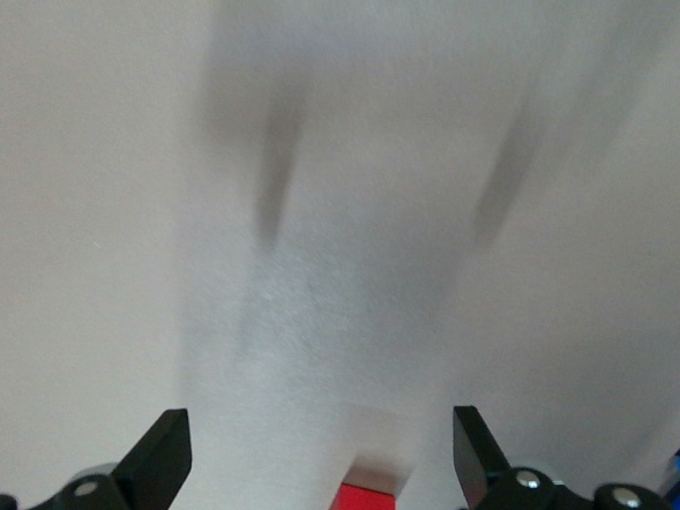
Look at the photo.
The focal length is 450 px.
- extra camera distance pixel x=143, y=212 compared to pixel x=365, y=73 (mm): 31
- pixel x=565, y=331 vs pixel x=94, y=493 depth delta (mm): 108
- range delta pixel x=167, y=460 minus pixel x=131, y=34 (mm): -32
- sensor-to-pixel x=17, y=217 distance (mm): 202
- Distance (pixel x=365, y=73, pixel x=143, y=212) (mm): 112
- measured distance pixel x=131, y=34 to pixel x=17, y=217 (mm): 100
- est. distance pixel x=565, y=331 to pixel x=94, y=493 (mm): 198
